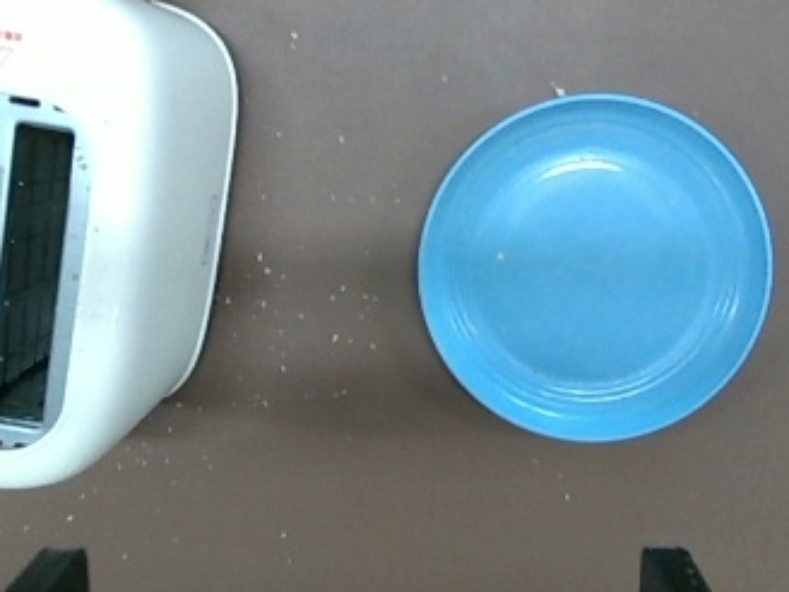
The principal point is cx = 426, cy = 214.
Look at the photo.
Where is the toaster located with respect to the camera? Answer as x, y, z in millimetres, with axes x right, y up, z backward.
(-134, 50, -376)
